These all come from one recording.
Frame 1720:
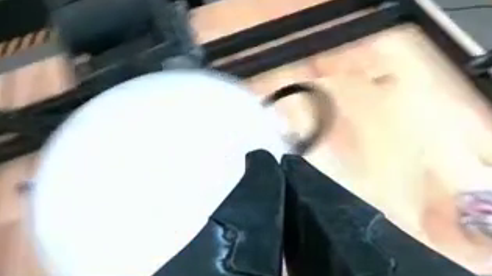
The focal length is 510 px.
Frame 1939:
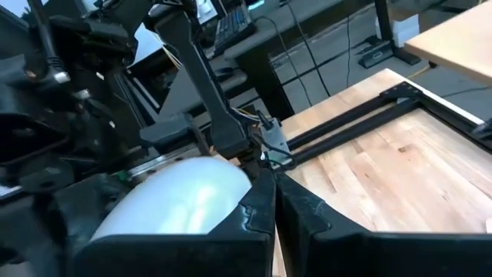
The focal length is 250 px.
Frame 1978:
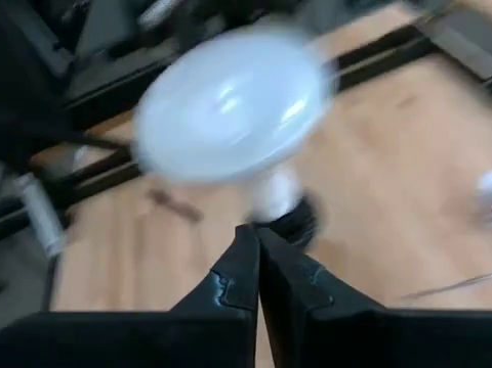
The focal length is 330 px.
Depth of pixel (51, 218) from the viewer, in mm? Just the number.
585

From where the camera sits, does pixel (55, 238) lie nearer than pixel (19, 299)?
yes

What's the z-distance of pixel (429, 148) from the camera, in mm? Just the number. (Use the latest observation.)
469

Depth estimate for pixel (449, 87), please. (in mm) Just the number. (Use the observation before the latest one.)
1513

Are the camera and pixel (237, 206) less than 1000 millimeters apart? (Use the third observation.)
yes

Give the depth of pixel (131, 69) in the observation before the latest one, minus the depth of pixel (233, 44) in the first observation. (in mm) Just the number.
2036

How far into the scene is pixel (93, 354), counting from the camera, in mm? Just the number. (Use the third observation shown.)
35

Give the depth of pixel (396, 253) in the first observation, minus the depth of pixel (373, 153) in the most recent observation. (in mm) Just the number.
-426

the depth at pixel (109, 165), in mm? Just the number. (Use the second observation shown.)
165

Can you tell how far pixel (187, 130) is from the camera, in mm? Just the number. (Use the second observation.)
155

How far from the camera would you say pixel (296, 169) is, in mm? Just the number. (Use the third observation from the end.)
97

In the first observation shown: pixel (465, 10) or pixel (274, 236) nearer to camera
pixel (274, 236)

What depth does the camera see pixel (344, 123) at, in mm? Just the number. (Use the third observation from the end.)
583

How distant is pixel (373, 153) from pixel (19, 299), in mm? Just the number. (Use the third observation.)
1791

